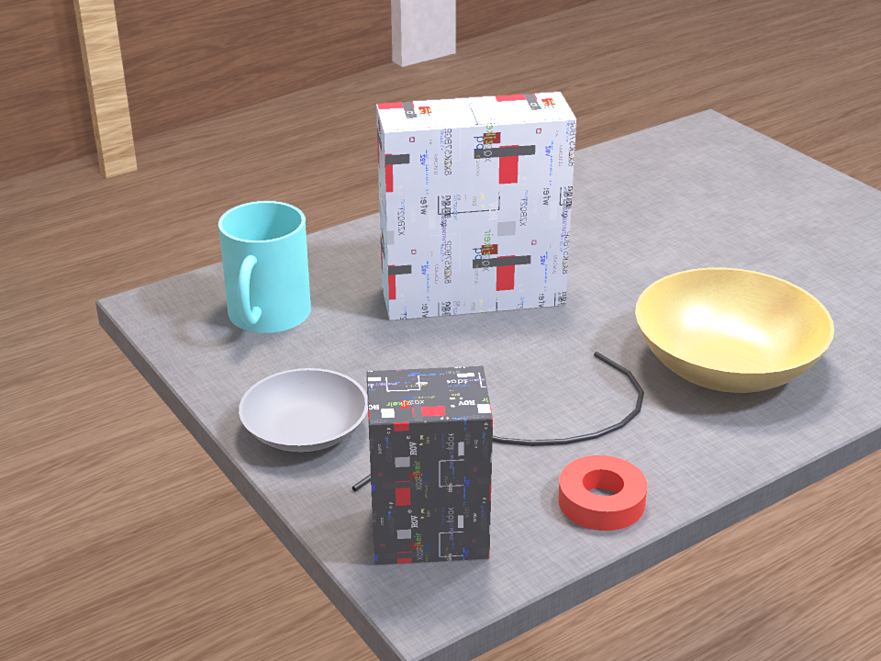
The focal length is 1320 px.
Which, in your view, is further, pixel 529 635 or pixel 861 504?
pixel 861 504

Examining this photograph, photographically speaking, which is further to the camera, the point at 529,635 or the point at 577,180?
the point at 529,635

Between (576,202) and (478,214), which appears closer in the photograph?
(478,214)

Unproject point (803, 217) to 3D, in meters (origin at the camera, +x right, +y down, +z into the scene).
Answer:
(0.386, -0.121, 1.410)

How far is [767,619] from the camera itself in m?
2.206

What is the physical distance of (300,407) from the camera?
1.123 metres

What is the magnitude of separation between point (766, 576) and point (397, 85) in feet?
7.417

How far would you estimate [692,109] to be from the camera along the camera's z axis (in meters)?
3.935

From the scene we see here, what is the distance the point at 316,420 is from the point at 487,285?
230 mm

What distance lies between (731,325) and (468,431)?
15.93 inches

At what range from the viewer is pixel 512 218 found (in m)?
1.202

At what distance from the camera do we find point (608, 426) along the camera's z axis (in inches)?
43.54

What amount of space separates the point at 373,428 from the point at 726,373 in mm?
338

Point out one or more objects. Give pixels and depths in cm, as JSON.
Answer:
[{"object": "box", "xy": [429, 464], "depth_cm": 91.9}]

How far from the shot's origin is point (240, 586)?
2274 mm

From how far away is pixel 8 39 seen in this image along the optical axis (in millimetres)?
3398

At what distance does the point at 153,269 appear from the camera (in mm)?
3165

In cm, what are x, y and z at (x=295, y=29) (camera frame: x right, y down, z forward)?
(-43.4, -89.7, 395.2)
